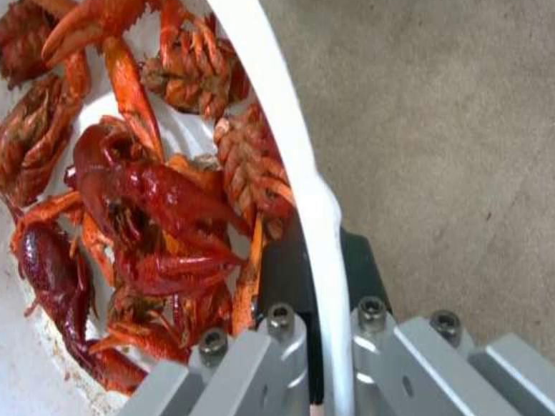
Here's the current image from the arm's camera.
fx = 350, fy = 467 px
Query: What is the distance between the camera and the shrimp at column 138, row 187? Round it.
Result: 14 cm
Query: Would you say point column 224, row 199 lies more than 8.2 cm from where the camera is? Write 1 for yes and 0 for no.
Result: 1
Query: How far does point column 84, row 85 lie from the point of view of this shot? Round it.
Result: 16 cm
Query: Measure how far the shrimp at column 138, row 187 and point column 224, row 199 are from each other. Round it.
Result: 4 cm
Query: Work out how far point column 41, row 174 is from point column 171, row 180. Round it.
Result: 8 cm
